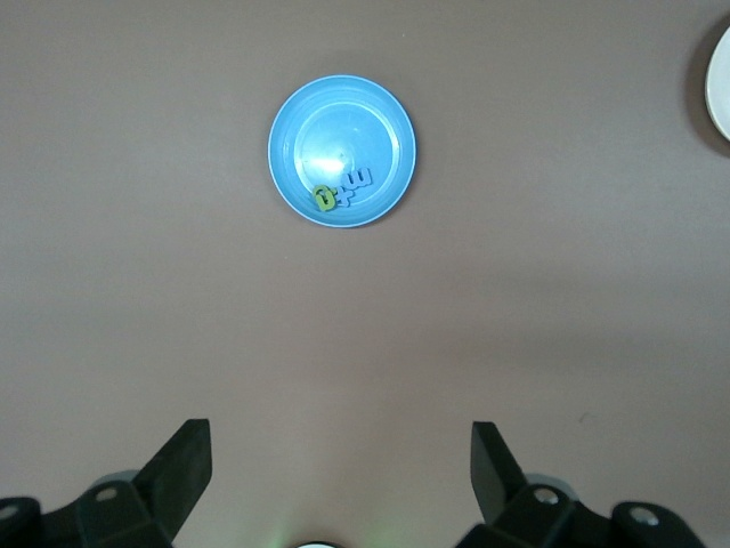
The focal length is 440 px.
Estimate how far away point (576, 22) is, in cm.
57.2
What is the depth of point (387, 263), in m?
0.634
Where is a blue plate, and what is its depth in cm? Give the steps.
Location: (340, 139)
Endpoints: (342, 75), (342, 226)
Span in pixels = 226 − 75 = 151 px
Physical span ≈ 19.8 cm
Depth = focal length × physical span / span in pixels = 440 × 19.8 / 151 = 57.7 cm
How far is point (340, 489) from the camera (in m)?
0.694
